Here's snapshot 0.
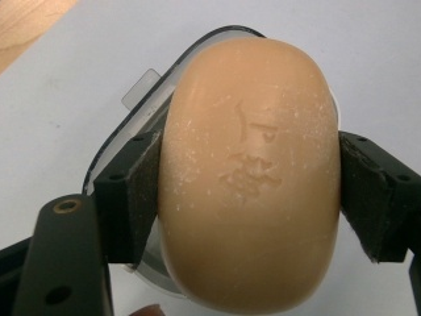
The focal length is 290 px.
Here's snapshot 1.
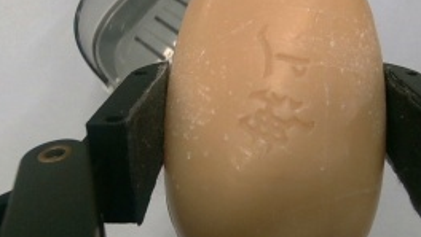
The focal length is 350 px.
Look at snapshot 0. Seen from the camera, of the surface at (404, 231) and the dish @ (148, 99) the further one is the dish @ (148, 99).
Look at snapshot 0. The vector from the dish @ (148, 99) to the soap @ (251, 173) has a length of 126 mm.
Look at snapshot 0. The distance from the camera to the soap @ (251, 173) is 79 mm.
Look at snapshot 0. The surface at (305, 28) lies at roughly 196 mm from the camera.
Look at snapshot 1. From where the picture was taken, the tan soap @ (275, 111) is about 79 mm away.
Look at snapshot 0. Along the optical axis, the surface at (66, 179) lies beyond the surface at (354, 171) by 99 mm.
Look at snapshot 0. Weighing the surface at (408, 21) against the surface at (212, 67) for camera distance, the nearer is the surface at (212, 67).
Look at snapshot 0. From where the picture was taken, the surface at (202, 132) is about 86 mm away.
